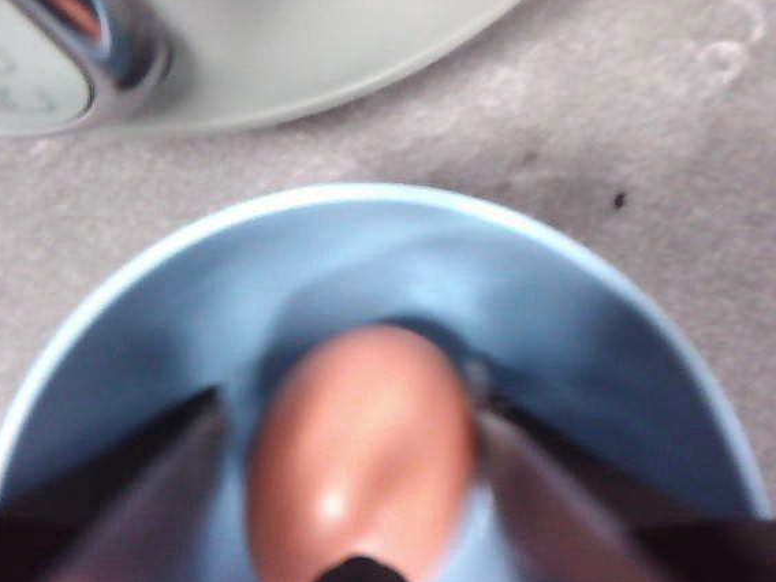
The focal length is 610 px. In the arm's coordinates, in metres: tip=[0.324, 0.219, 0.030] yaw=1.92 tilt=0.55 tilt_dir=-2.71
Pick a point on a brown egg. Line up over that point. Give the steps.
Brown egg: at (362, 461)
Spot straight below the gripper: (350, 398)
Gap right in the picture ~ 0.003 m
Gap up in the picture ~ -0.011 m
Picture right, in the arm's axes = (cos(yaw), sin(yaw)) = (cos(1.92), sin(1.92)) = (-0.342, 0.940)
Picture up, in the arm's axes = (-sin(yaw), cos(yaw)) = (-0.940, -0.342)
Move = gap right * picture right + gap up * picture up = 0.003 * (-0.342, 0.940) + (-0.011) * (-0.940, -0.342) = (0.009, 0.007) m
Goal = tip + move = (0.324, 0.219) + (0.009, 0.007) = (0.333, 0.226) m
Distance to move = sqrt(0.009**2 + 0.007**2) = 0.011 m
Already lined up (within 0.02 m)? 0.011 < 0.02, so yes
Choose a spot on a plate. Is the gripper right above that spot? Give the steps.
Plate: at (354, 246)
Spot straight below the gripper: (350, 398)
Gap right in the picture ~ 0.001 m
Gap up in the picture ~ 0.029 m
Picture right, in the arm's axes = (cos(yaw), sin(yaw)) = (cos(1.92), sin(1.92)) = (-0.342, 0.940)
Picture up, in the arm's axes = (-sin(yaw), cos(yaw)) = (-0.940, -0.342)
Move = gap right * picture right + gap up * picture up = 0.001 * (-0.342, 0.940) + 0.029 * (-0.940, -0.342) = (-0.028, -0.009) m
Goal = tip + move = (0.324, 0.219) + (-0.028, -0.009) = (0.296, 0.210) m
Distance to move = sqrt((-0.028)**2 + (-0.009)**2) = 0.029 m
Lined up (within 0.02 m)? 0.029 >= 0.02, so no
